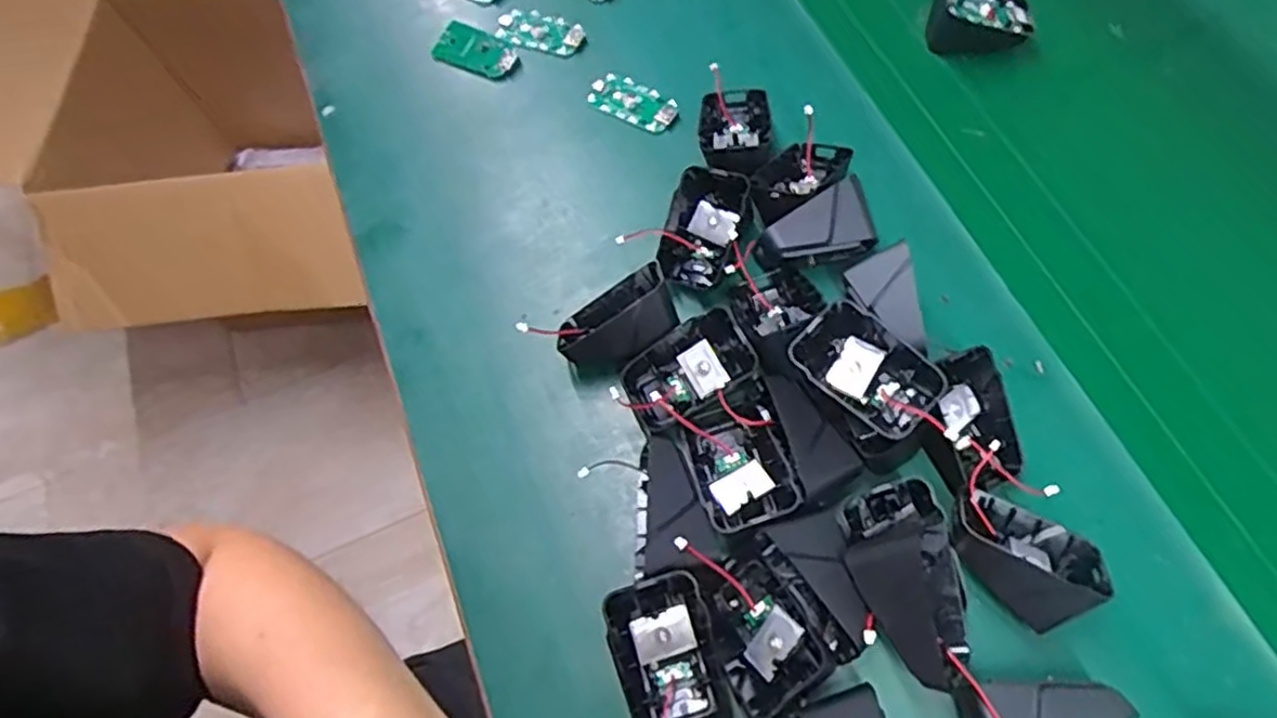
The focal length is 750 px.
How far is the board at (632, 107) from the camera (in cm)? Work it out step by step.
Edges: (591, 84), (676, 121)
True size ≈ 6.3 cm
Size in pixels = √((676 − 591)² + (121 − 84)²) = 93 px
Depth = focal length × true size / size in pixels = 750 × 6.3 / 93 = 50.8 cm
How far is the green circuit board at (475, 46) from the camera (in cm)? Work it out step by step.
Edges: (438, 36), (518, 66)
True size ≈ 6.1 cm
Size in pixels = √((518 − 438)² + (66 − 36)²) = 85 px
Depth = focal length × true size / size in pixels = 750 × 6.1 / 85 = 53.8 cm
